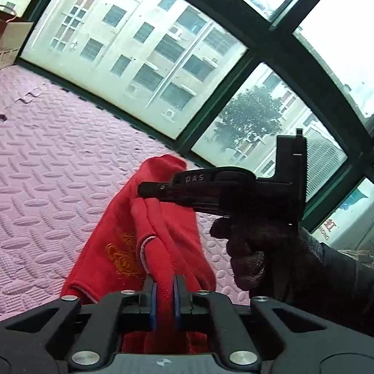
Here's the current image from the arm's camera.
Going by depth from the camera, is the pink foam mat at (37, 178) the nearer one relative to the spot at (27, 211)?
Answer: no
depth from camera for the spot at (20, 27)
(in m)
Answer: Maybe 0.482 metres.
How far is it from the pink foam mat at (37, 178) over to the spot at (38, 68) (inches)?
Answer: Around 19.7 inches, point to point.
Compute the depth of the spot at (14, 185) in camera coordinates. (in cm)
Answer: Roughly 28.2 centimetres from the viewpoint.
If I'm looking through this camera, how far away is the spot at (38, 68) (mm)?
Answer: It's 632 millimetres away.
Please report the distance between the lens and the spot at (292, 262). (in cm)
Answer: I'd estimate 23.3 centimetres.
